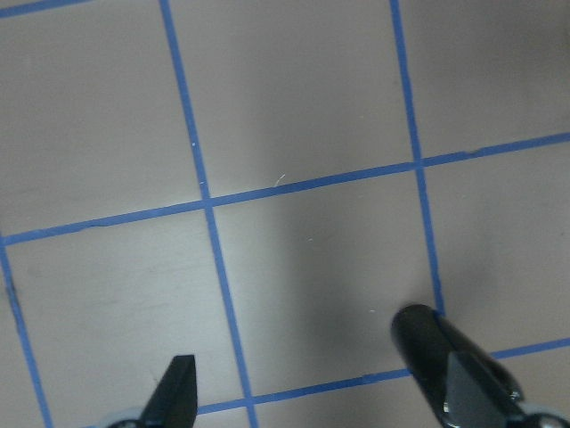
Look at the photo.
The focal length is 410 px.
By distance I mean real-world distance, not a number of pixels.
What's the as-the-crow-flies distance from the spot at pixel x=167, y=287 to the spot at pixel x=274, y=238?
Roughly 13.5 cm
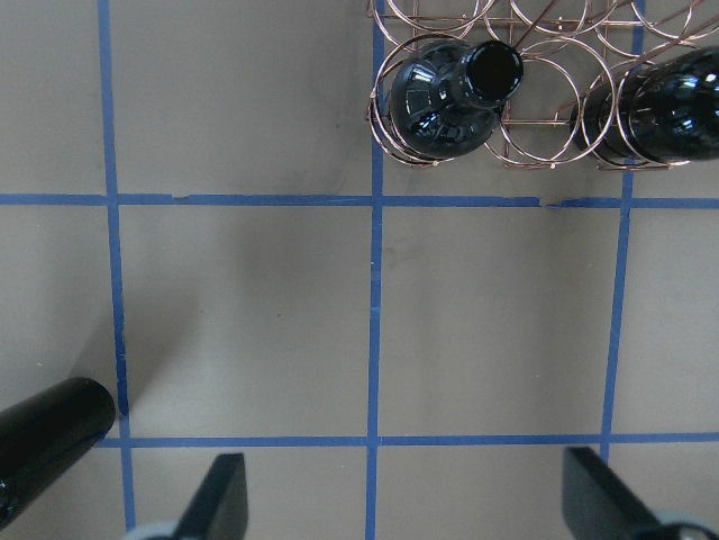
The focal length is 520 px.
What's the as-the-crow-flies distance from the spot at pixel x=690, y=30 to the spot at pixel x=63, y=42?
Roughly 56.2 cm
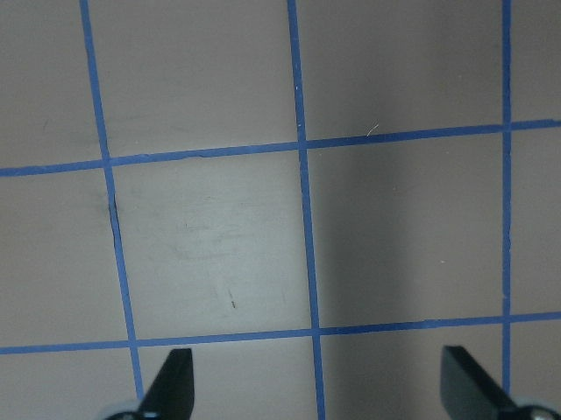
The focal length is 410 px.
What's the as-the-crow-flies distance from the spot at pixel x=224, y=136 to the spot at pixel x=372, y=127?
Roughly 17.7 cm
